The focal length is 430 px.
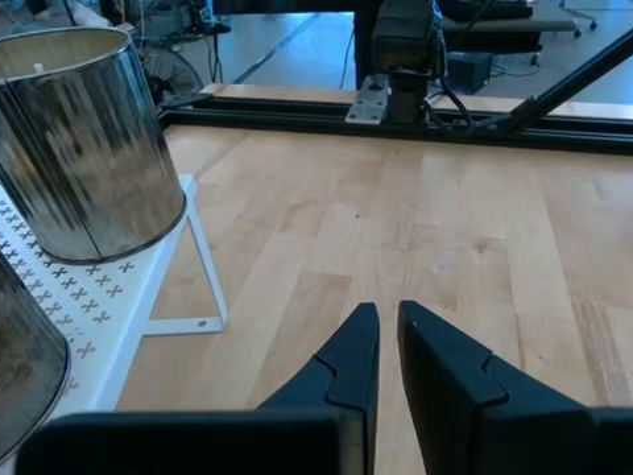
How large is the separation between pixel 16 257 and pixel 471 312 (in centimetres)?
31.0

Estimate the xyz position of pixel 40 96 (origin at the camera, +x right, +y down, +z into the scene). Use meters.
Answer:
(-0.100, -0.051, 0.161)

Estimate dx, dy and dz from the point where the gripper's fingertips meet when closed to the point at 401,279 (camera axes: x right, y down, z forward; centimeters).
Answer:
(6.1, 1.7, 27.4)

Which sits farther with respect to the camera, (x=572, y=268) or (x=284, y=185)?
(x=284, y=185)

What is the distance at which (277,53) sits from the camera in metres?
3.490

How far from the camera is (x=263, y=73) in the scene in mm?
3112

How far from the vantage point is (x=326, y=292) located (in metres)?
0.378

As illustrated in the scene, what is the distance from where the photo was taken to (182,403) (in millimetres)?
304

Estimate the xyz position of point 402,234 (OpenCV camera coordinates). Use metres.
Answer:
(0.089, -0.003, 0.435)

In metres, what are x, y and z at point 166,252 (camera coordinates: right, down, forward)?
(-0.078, 0.008, 0.228)

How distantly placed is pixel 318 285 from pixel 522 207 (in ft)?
0.806

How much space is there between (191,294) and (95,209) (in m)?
0.206

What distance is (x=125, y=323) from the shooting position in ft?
0.596

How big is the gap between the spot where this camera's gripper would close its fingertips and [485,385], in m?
0.048

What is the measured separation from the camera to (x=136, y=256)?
0.709 ft

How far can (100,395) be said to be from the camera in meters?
0.157

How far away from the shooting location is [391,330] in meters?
0.339

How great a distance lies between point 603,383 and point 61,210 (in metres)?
0.343

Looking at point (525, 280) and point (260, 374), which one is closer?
point (260, 374)

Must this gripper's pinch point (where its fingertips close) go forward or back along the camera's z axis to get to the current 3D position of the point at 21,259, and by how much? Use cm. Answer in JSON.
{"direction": "forward", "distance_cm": 11.2}

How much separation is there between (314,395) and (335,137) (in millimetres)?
581

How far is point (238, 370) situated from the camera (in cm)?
32.2

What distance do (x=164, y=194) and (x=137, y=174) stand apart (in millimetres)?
22

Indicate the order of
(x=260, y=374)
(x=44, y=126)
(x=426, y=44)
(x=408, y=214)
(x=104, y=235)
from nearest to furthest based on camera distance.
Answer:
(x=44, y=126), (x=104, y=235), (x=260, y=374), (x=408, y=214), (x=426, y=44)

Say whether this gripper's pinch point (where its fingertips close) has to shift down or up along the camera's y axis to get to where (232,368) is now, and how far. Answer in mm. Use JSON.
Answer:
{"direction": "down", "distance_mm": 78}

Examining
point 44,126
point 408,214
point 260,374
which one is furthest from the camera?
point 408,214

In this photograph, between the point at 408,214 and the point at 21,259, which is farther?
the point at 408,214
